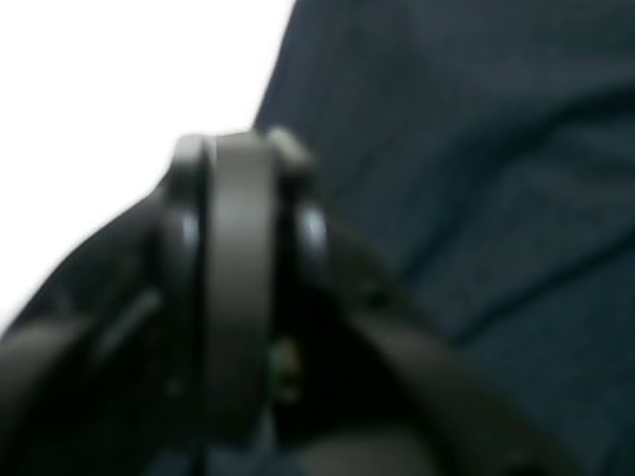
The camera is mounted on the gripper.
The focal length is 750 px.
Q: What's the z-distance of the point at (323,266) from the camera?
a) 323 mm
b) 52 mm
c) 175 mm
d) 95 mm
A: d
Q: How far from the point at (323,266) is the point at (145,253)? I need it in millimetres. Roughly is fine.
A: 22 mm
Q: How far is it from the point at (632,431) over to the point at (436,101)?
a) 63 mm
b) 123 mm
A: b
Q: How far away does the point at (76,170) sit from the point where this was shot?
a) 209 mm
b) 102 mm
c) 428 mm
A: a
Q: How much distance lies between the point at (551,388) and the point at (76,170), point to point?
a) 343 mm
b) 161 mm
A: b
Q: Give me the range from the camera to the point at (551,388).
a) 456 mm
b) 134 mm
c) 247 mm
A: c
